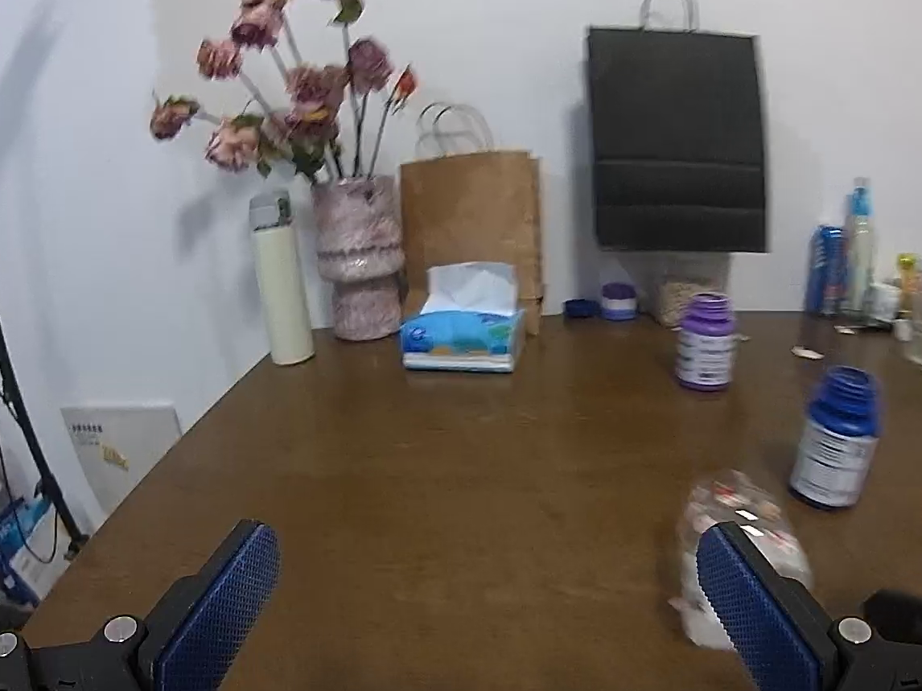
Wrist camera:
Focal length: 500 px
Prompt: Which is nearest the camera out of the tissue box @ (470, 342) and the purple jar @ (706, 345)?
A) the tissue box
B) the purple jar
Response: B

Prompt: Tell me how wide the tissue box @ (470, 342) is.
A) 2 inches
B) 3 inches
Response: B

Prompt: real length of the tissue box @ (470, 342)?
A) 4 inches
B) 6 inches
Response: B

